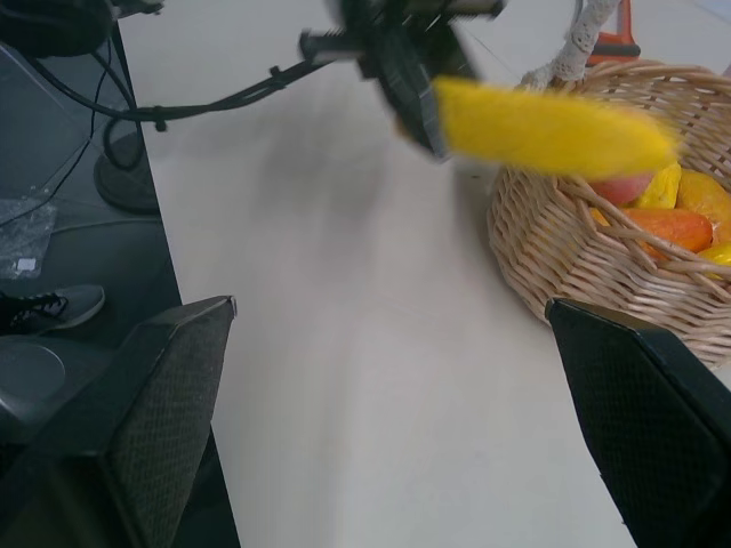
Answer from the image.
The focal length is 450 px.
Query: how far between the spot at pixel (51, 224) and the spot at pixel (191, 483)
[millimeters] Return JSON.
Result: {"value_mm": 1212}
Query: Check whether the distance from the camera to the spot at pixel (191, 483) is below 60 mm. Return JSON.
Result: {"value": false}
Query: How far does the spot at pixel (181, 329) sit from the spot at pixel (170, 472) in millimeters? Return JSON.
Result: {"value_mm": 22}
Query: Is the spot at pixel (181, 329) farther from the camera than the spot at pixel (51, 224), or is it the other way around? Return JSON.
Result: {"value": "spot at pixel (51, 224)"}
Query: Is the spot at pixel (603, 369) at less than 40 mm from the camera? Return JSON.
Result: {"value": false}
